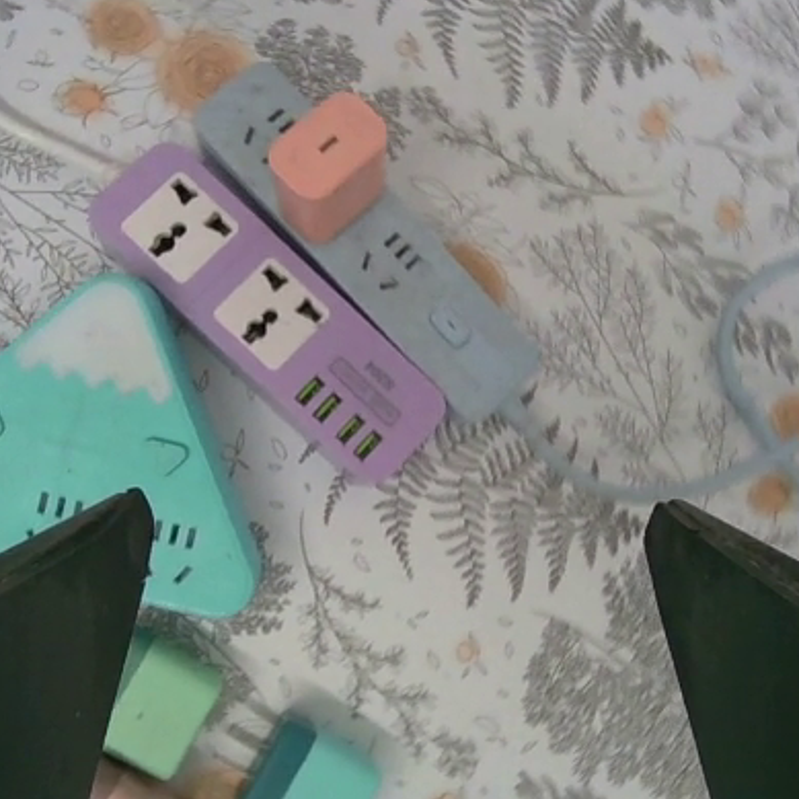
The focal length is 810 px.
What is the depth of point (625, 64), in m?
0.39
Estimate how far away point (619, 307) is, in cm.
37.9
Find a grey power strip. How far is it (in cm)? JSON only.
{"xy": [387, 263], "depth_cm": 33.2}
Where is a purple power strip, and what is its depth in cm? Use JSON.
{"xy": [181, 229], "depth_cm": 32.4}
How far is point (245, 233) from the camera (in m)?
0.32
